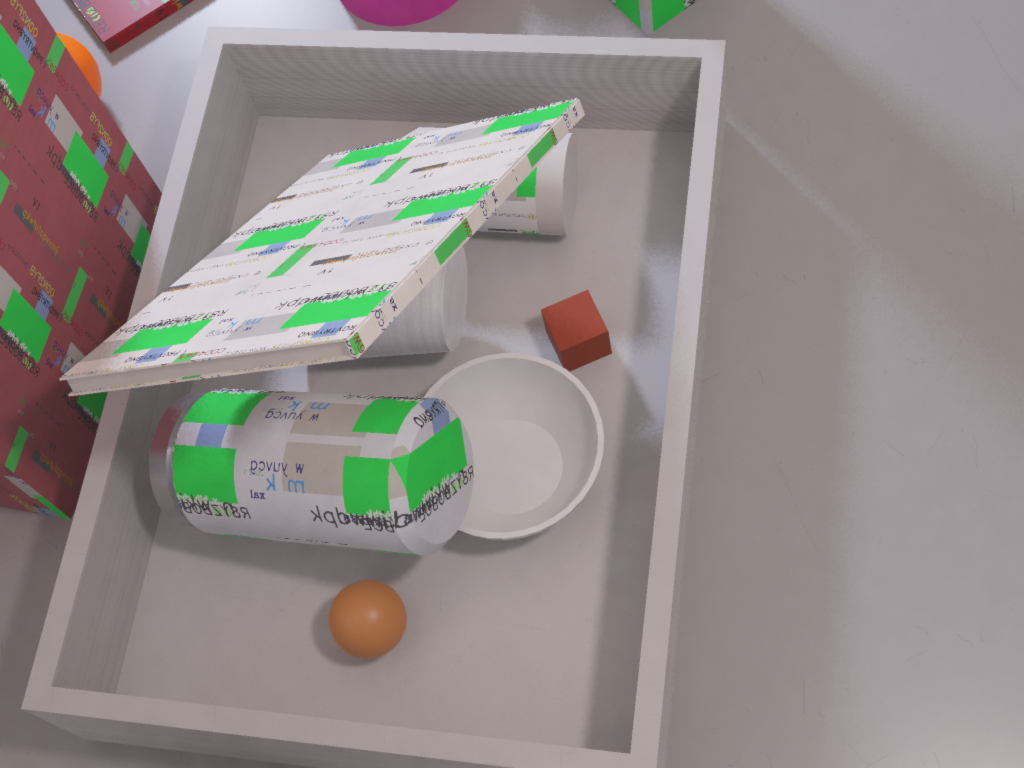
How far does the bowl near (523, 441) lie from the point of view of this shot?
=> Roughly 77.5 centimetres
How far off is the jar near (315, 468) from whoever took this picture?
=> Roughly 67.4 centimetres
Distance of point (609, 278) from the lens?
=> Roughly 81.4 centimetres
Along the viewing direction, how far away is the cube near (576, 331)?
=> Roughly 77.1 centimetres
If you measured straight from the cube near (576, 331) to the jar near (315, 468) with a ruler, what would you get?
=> Roughly 17.4 centimetres
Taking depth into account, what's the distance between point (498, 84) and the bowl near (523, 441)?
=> Roughly 21.2 centimetres
